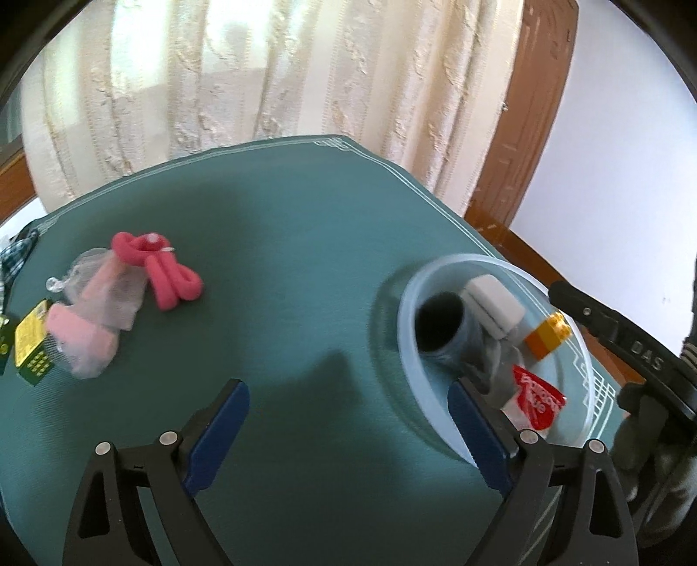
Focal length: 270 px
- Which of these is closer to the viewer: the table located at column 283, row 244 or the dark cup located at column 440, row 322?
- Looks like the dark cup.
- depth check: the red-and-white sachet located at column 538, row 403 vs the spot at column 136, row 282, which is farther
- The more distant is the spot at column 136, row 282.
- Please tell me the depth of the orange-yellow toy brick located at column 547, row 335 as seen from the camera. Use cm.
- Estimated at 21.9 cm.
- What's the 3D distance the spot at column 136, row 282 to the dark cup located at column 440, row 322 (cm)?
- I get 27.9 cm.
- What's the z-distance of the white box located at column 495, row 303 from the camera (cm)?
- The white box located at column 495, row 303 sits about 22.2 cm away.
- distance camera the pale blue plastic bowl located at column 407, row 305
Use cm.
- Approximately 20.3 cm.
